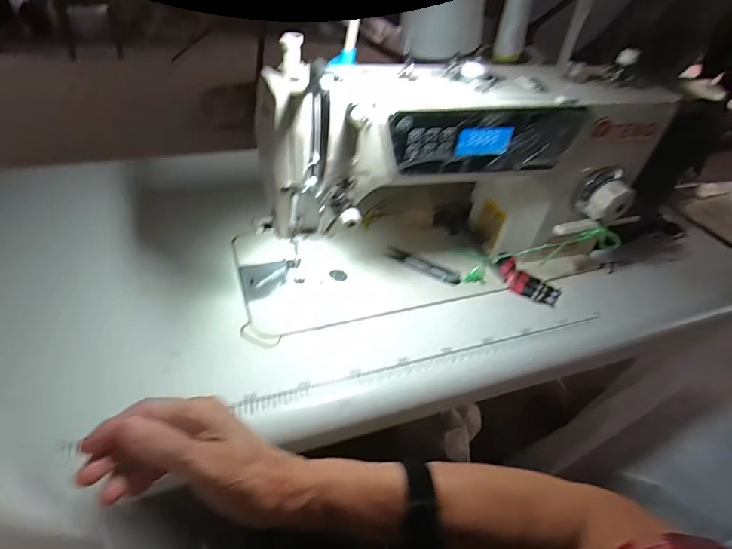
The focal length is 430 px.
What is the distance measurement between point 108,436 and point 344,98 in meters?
0.288

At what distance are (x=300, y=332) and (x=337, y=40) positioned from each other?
2634 millimetres

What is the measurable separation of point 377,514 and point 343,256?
12.17 inches

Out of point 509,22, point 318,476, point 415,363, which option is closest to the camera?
point 318,476

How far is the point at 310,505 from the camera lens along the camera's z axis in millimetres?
265

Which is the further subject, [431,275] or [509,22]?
[509,22]

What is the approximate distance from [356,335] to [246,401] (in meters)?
0.124

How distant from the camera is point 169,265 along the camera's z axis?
48.1 centimetres

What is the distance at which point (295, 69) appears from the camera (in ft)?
1.151

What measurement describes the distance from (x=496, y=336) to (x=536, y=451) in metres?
0.312

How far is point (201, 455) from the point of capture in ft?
0.802

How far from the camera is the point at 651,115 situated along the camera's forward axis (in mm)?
439

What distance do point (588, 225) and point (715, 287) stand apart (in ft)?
0.724

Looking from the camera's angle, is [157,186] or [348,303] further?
[157,186]

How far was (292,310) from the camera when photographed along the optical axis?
454 mm

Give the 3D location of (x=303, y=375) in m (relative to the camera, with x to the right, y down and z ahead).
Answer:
(-0.060, 0.094, 0.397)

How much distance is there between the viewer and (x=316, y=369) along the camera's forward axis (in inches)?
15.84

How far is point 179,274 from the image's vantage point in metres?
0.474

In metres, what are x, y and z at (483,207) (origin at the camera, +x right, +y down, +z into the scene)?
(0.149, -0.087, 0.553)

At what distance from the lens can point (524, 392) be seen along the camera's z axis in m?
1.056

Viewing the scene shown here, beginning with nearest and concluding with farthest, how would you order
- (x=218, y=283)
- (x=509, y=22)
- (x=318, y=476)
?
(x=318, y=476) < (x=218, y=283) < (x=509, y=22)

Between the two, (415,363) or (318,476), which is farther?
(415,363)

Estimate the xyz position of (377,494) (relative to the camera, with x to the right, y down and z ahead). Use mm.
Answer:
(6, 142, 276)
